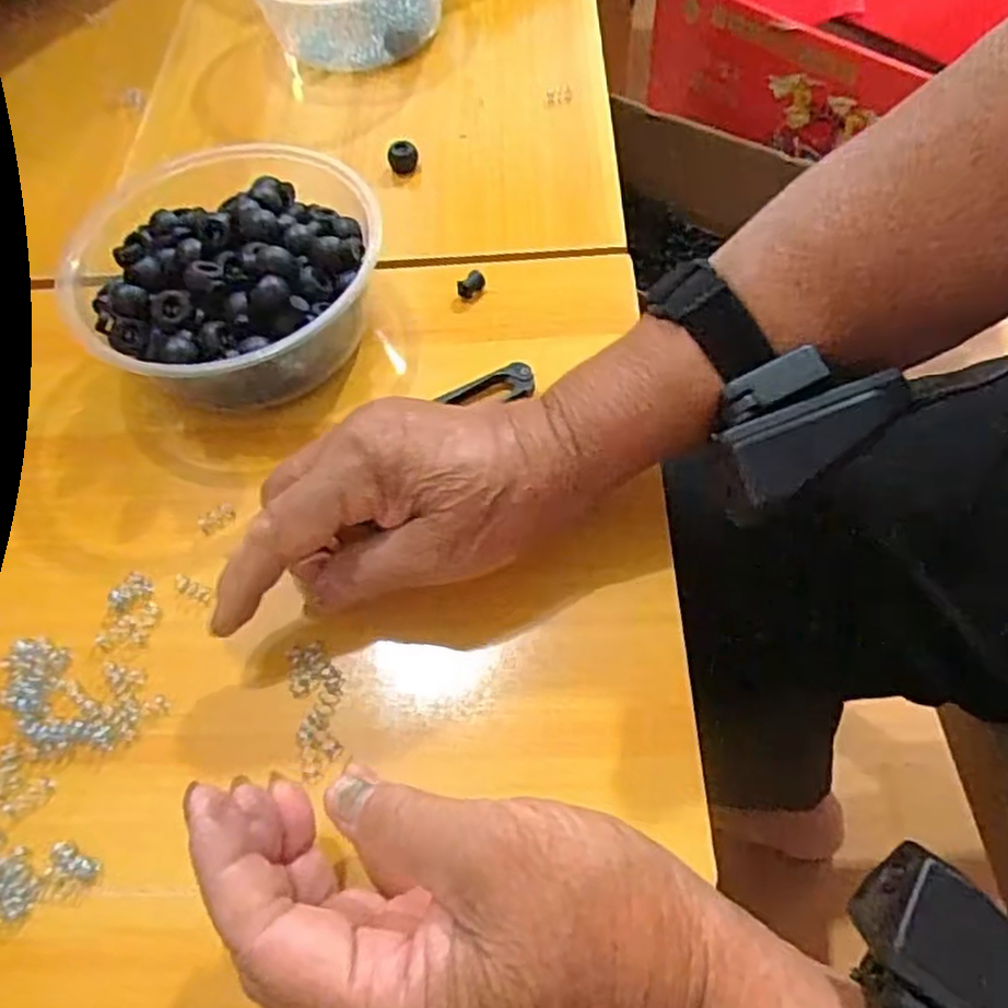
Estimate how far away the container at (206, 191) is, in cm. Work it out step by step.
Edges: (55, 281), (372, 279)
Real size ~ 15.3 cm
Apparent size = sqrt((372 - 55)**2 + (281 - 279)**2) = 317 px
Focal length ~ 770 px
Distance = focal length * real size / apparent size = 770 * 15.3 / 317 = 37.2 cm
